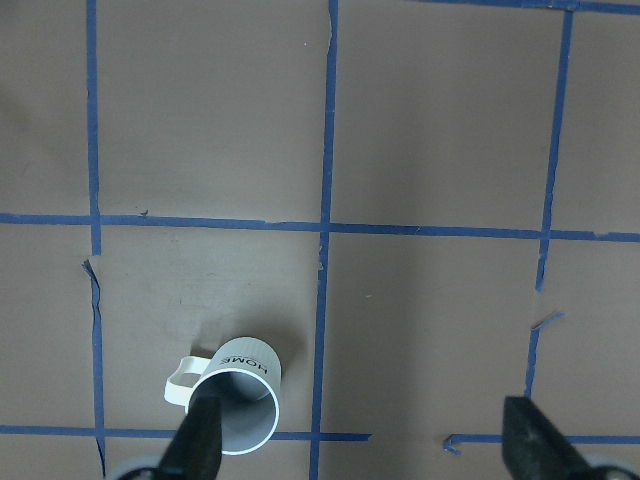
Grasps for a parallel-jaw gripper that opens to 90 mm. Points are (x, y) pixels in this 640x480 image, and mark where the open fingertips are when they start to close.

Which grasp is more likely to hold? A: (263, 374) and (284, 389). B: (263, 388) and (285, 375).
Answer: B

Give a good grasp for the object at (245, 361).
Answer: [[249, 387], [293, 370]]

